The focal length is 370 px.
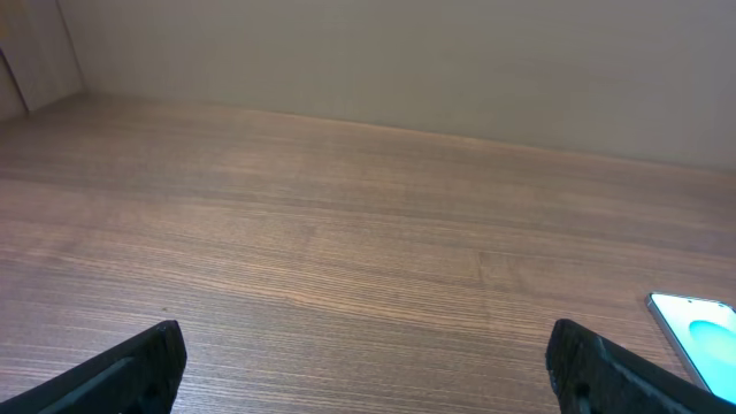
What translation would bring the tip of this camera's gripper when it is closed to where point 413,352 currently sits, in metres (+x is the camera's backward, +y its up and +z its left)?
(-0.175, -0.071, -0.033)

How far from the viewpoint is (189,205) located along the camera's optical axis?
0.387m

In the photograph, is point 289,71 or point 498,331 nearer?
point 498,331

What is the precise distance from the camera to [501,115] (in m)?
0.580

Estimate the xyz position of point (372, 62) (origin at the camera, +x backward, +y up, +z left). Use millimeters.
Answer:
(-557, 217, -5)

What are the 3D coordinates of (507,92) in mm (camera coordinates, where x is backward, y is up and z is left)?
(-559, 173, -209)

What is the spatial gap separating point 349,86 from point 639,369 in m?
0.565

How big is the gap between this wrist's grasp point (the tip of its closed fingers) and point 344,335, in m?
0.192

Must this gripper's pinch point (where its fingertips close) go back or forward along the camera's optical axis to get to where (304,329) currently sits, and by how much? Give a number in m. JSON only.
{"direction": "forward", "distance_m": 0.182}

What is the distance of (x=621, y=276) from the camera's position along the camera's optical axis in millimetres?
357

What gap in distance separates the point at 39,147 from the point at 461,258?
1.703ft

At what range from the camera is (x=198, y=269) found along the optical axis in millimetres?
316

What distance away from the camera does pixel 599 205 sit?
0.462 metres

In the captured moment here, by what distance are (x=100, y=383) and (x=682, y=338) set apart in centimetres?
38.2

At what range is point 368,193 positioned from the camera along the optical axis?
1.434 ft

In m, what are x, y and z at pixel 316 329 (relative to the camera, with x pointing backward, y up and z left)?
(-0.278, -0.091, 0.039)

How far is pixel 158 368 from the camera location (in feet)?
0.273

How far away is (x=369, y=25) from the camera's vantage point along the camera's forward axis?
52.8 centimetres

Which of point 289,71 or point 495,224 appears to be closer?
point 495,224

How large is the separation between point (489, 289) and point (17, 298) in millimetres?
372

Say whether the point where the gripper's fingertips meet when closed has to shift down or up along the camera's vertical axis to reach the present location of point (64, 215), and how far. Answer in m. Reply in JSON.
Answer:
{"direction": "up", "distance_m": 0.026}

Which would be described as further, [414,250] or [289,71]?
[289,71]

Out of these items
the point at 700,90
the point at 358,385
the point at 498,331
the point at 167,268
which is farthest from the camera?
the point at 700,90

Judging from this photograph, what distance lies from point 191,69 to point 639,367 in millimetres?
672

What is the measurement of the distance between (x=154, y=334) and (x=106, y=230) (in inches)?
12.89

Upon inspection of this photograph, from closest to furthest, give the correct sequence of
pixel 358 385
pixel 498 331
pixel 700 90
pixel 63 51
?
pixel 358 385 < pixel 498 331 < pixel 700 90 < pixel 63 51

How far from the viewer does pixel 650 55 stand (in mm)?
508
